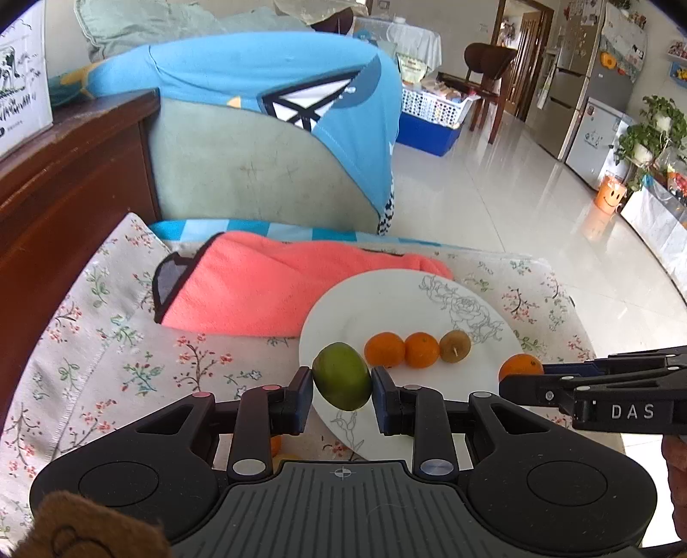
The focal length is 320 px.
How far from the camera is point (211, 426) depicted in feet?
0.274

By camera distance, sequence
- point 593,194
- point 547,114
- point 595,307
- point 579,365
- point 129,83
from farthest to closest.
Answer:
point 547,114 > point 593,194 > point 595,307 > point 129,83 > point 579,365

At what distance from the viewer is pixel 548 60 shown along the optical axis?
2.337 meters

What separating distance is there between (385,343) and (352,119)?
0.240 m

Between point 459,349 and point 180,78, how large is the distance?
415mm

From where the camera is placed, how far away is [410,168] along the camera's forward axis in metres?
1.434

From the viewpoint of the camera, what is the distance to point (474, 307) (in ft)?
1.009

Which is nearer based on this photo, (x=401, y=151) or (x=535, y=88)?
(x=401, y=151)

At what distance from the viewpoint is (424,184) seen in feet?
4.317

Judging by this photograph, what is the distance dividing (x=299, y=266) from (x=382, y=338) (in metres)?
0.113

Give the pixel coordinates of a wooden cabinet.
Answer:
(65, 180)

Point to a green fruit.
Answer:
(341,376)

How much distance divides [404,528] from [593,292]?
52.91 inches

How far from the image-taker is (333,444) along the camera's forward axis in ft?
0.682

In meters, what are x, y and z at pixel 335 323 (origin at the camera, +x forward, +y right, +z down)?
(0.274, -0.007, 0.023)

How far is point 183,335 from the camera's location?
0.850 ft

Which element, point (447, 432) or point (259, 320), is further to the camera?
point (259, 320)

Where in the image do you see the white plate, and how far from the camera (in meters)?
(387,301), 0.305 meters

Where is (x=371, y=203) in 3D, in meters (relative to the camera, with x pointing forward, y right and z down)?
(0.392, 0.034, -0.118)

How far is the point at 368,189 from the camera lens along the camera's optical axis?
37.3 centimetres
